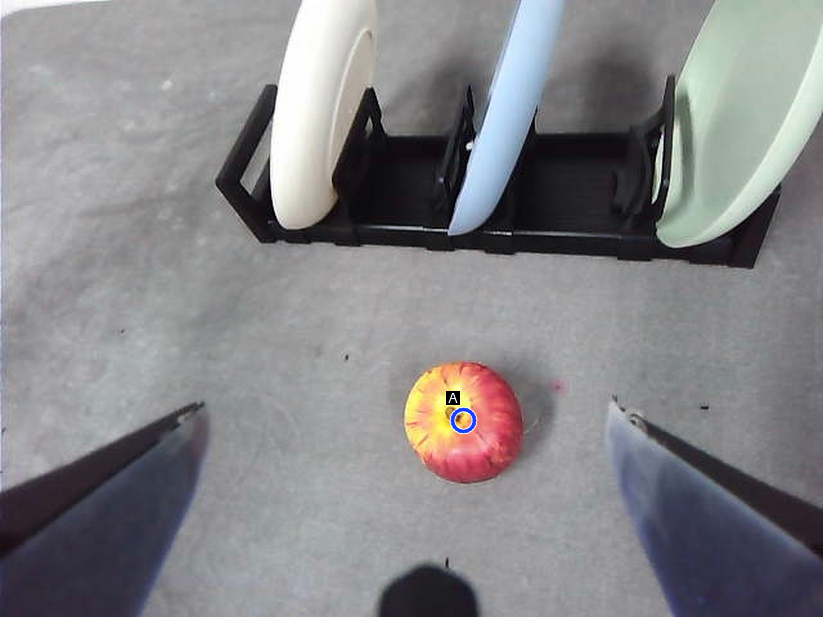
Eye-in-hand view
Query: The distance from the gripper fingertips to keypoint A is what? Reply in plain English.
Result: 8.2 in in a straight line.
